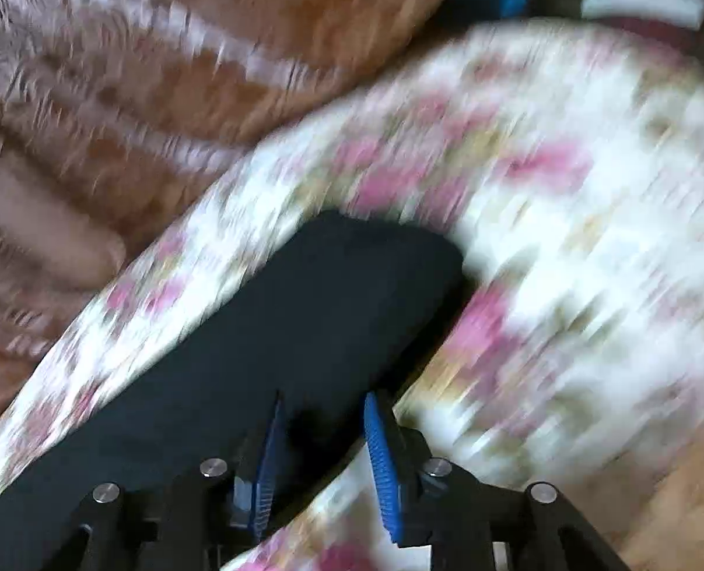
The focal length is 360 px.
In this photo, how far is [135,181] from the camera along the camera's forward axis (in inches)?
18.67

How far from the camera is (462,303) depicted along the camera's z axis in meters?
0.173

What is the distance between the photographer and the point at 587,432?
105 millimetres

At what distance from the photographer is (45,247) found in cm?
39.7

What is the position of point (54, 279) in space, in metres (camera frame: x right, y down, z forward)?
(-0.535, -0.018, 0.483)

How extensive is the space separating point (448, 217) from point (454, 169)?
0.062 meters

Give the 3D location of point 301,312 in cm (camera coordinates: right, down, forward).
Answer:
(-2.8, 1.5, 19.8)

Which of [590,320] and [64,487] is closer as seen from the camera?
[590,320]

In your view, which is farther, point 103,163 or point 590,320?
point 103,163

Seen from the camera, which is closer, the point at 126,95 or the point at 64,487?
the point at 64,487

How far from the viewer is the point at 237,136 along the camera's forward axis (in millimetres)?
544

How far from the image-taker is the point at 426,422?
0.141 meters

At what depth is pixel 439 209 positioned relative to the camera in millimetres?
239

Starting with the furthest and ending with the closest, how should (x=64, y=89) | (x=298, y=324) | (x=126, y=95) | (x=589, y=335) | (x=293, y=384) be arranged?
1. (x=126, y=95)
2. (x=64, y=89)
3. (x=298, y=324)
4. (x=293, y=384)
5. (x=589, y=335)

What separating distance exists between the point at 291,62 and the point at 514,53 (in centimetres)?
30.7

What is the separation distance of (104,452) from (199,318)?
15.1 centimetres

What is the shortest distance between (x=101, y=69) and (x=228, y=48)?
20.3cm

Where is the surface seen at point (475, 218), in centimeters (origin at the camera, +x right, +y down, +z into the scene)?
(7.7, -4.2, 21.1)

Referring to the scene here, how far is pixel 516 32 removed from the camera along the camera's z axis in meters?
0.369

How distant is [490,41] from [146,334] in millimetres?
573

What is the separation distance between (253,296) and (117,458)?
0.151 metres

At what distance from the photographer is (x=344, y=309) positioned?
0.601 ft

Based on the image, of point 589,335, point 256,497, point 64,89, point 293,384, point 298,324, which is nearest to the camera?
point 256,497
